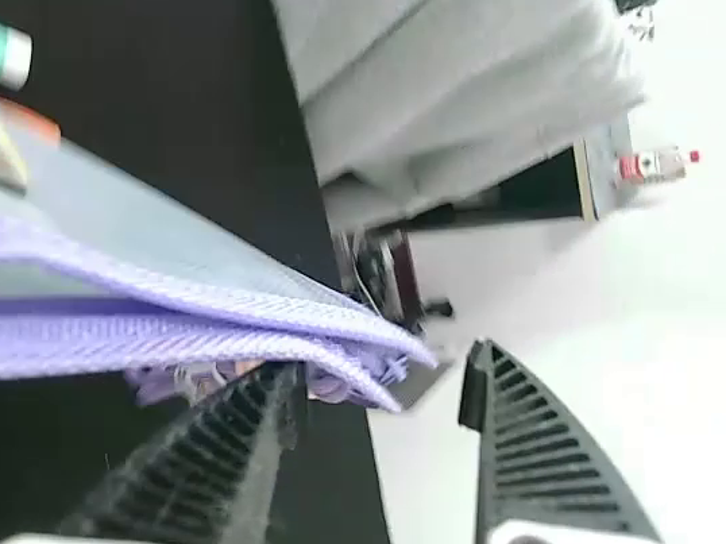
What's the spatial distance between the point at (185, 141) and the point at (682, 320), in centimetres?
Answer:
132.4 centimetres
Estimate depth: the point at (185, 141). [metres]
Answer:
0.436 metres
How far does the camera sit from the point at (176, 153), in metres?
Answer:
0.428 metres
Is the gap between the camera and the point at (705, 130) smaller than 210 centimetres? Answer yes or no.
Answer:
yes
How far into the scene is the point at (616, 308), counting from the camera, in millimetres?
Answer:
1643 millimetres
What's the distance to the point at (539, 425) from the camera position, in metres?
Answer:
0.108 metres
